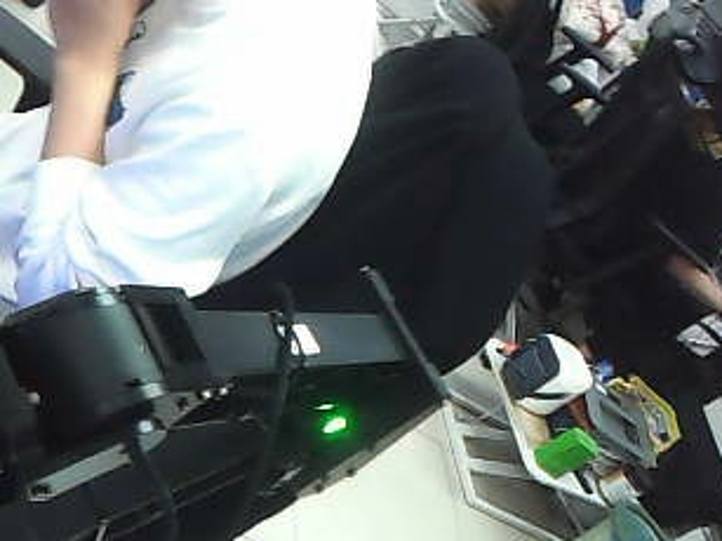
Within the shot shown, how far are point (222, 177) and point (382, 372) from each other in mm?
282

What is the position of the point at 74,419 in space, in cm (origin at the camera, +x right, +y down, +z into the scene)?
(-10.2, 5.3, 37.5)

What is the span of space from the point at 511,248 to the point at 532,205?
48 mm

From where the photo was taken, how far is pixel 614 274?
136.52 inches

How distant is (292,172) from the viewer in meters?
0.846

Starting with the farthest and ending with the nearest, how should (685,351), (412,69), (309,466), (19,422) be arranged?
(685,351) → (412,69) → (309,466) → (19,422)

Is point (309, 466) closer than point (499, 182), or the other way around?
point (309, 466)

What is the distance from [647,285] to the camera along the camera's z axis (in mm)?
3416

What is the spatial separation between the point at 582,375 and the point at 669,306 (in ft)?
2.257

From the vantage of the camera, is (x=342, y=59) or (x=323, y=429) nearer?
(x=323, y=429)

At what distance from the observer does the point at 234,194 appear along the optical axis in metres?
0.818

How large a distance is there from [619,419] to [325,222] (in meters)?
2.025

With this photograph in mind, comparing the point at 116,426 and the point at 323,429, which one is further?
the point at 323,429

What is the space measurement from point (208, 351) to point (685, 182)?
3.145 m

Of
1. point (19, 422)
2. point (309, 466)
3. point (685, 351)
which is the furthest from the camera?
point (685, 351)

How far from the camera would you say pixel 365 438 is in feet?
1.932

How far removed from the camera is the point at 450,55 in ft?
3.596

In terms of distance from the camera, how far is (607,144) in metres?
3.459

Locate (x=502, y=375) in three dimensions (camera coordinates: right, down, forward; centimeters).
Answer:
(38.1, 28.4, 293.3)

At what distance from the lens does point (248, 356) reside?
0.467 metres

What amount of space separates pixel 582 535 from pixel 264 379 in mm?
2606

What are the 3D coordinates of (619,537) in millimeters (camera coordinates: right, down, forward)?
(643, 668, 2734)

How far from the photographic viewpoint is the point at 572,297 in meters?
3.578
